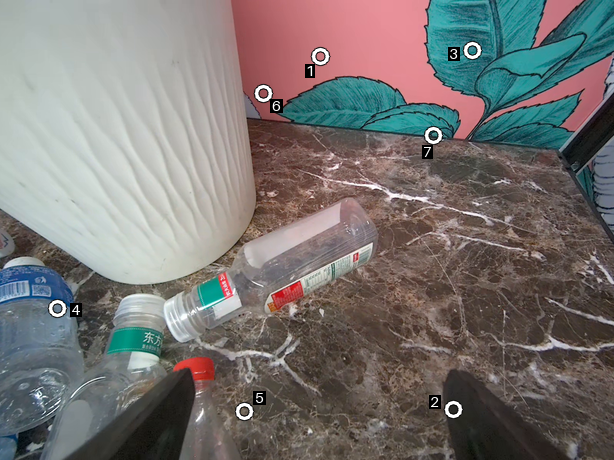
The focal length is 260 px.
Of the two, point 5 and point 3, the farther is point 3.
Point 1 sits 43.0cm from the camera.
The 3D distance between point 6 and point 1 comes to 12.2cm.
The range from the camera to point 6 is 48.7cm.
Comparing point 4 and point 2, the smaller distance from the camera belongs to point 2.
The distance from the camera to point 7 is 48.4cm.
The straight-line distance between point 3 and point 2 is 47.8cm.
